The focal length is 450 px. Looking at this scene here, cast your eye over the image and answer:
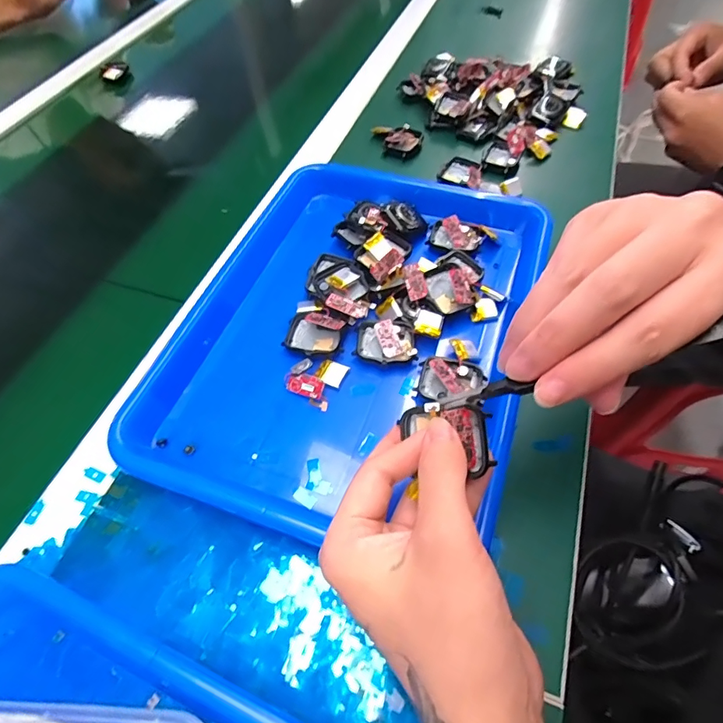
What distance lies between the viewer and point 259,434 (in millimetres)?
314

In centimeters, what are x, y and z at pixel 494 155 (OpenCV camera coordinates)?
(14.4, -22.3, 48.3)

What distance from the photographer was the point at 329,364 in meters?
0.34

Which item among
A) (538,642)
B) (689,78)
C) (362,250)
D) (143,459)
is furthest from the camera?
(689,78)

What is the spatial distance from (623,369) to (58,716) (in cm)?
26.2

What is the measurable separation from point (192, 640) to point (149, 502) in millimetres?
91

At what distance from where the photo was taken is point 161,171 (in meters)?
1.23

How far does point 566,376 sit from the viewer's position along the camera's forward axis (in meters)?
0.18

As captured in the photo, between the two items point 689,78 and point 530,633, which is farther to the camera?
point 689,78

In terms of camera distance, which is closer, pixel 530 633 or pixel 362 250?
pixel 530 633

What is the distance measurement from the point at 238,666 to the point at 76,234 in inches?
51.16

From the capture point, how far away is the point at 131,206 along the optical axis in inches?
48.59

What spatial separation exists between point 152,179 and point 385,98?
909 millimetres

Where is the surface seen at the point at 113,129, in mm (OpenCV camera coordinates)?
(-609, -569, 1096)

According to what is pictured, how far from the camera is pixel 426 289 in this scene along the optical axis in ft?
1.15

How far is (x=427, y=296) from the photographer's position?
1.151 feet

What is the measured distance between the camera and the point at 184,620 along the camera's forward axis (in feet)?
0.84

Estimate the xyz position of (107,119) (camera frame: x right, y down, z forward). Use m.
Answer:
(-0.610, -0.580, 1.071)

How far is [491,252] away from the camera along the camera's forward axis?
0.41 m

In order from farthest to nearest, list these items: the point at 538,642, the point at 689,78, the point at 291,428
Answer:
the point at 689,78, the point at 291,428, the point at 538,642

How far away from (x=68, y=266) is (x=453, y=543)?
1379 mm

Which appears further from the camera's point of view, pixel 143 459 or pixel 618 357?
pixel 143 459

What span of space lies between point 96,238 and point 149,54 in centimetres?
54.3
